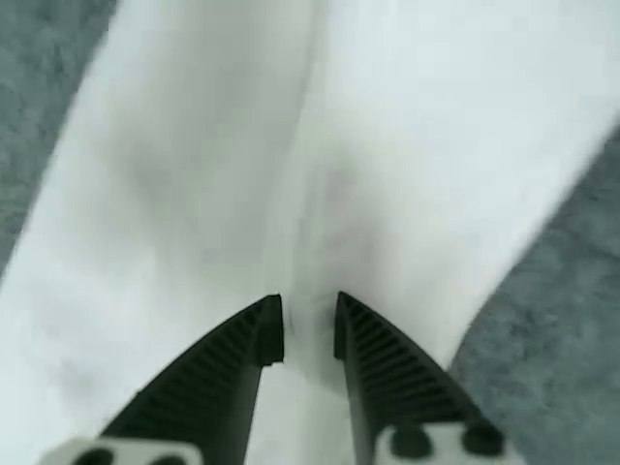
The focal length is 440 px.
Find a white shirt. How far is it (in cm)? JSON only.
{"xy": [194, 146], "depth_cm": 14.5}
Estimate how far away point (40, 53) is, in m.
0.148
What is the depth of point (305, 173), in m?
0.142
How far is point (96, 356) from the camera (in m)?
0.161
